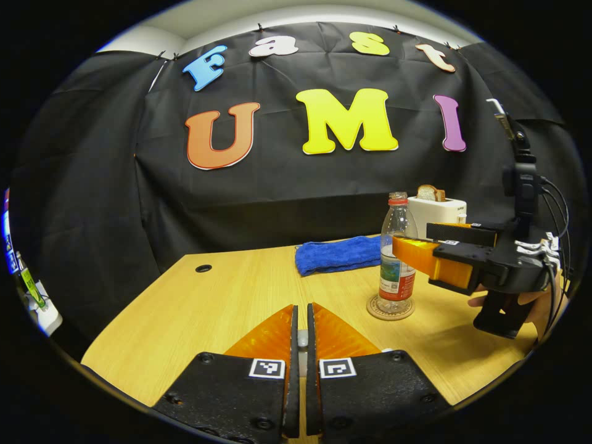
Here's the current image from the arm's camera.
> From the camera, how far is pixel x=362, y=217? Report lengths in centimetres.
65.4 centimetres
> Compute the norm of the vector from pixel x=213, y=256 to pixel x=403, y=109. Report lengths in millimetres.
921 millimetres
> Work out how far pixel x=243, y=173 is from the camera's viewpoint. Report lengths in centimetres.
63.3 centimetres
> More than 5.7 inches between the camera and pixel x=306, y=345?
nope
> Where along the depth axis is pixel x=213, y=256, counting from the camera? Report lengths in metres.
0.629 metres
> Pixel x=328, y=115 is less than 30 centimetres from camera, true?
nope
